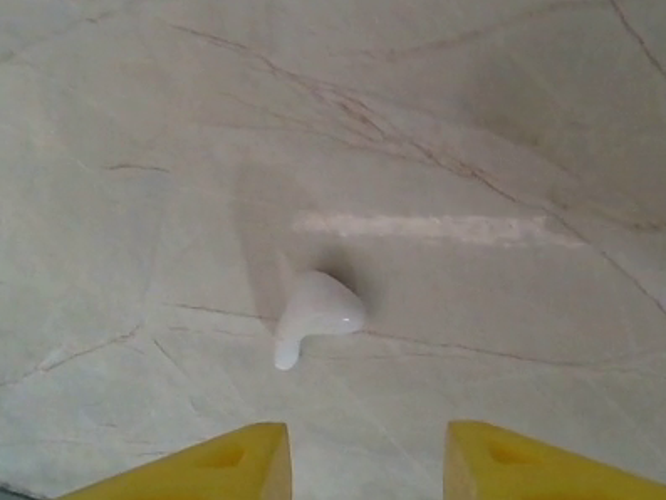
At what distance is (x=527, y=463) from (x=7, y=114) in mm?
151

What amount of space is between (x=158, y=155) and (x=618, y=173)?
98 millimetres

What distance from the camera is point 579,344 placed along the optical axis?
127mm

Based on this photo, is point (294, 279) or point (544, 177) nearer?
point (544, 177)

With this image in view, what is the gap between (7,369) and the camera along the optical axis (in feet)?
0.73

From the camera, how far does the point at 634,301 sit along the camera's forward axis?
118 millimetres

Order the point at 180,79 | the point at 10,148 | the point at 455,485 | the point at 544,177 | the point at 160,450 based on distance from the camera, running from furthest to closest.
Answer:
the point at 160,450 > the point at 10,148 > the point at 180,79 > the point at 544,177 > the point at 455,485

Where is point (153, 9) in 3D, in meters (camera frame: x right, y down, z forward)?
(-0.037, -0.050, 0.134)

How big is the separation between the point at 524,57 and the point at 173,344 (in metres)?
0.12

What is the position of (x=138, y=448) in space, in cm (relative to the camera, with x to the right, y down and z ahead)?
(-6.0, 6.1, 21.0)

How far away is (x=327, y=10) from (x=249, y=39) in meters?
0.02

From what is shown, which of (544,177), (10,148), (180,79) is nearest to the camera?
(544,177)

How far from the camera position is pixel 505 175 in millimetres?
118

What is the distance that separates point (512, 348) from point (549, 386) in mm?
11

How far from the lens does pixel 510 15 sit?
105 mm

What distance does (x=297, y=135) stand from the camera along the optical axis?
0.13 meters

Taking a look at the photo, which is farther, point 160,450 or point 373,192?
point 160,450

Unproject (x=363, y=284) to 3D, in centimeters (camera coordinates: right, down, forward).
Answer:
(0.7, 0.7, 14.3)

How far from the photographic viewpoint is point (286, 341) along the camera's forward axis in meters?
0.15

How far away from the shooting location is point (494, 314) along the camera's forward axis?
0.434 feet

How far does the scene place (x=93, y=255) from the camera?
178 millimetres

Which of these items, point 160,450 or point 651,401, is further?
point 160,450

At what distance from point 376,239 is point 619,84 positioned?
5.6cm
